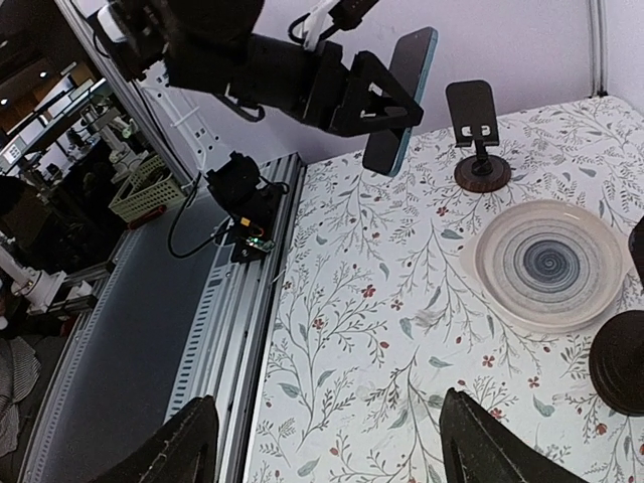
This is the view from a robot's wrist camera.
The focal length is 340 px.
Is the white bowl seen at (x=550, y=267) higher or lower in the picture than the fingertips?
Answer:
higher
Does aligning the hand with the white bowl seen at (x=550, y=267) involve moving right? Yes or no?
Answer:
yes
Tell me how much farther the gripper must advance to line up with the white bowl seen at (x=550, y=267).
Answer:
228 mm
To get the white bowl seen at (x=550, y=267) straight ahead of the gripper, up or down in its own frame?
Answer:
down
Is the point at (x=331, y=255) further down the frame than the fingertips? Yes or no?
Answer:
no
